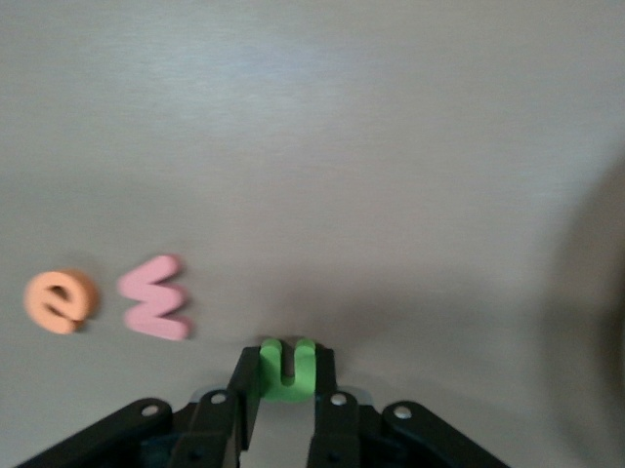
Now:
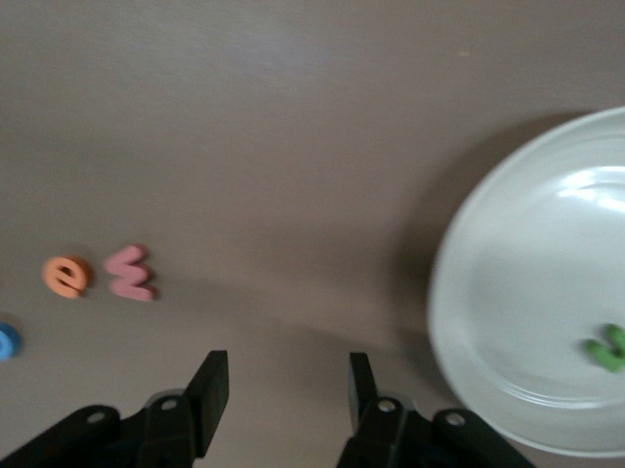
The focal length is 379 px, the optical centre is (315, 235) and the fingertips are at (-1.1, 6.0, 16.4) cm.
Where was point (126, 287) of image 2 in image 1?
[149, 318]
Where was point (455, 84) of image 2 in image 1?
out of view
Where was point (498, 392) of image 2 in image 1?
out of view
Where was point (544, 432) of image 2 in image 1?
out of view
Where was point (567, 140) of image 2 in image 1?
out of view
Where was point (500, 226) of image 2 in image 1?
out of view
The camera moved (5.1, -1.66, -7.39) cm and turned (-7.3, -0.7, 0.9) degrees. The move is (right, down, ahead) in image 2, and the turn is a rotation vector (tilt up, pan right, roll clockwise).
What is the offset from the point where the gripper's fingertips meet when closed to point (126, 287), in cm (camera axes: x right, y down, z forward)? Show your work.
Match in image 1: (149, 318)
Lens distortion: small
With the camera's turn undone = (149, 318) rotated by (7.3, 0.7, -0.9) degrees = (159, 271)
Shift in x = 159 - 126 = 33 px
Pixels from centre = 159 - 315 = -156 px
Depth = (focal length · move right - pixels from centre · move ahead) / shift = (379 · 5.1 - (-156) · (-7.39)) / 33 = (1932.9 - 1152.84) / 33 = 780.06 / 33 = 23.6 cm
Right of the camera = (x - centre x) · depth / focal length = (126 - 315) · 23.6 / 379 = -11.8 cm
Down from the camera = (y - centre y) · depth / focal length = (287 - 235) · 23.6 / 379 = 3.2 cm
Offset = (right, down, depth) - fingertips = (-11.8, 3.2, 23.6) - (-1.1, 6.0, 16.4) = (-10.7, -2.8, 7.2) cm
Is that point where the fingertips would close? no
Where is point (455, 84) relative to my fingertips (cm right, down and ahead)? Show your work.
Match in image 1: out of view, so can't triangulate
Depth by eye ≈ 20.3 cm
Right of the camera ≈ 7.6 cm
Down from the camera ≈ -8.2 cm
Offset = (right, down, depth) - fingertips = (7.6, -8.2, 20.3) - (-1.1, 6.0, 16.4) = (8.7, -14.2, 3.9) cm
Is that point where the fingertips would close? no
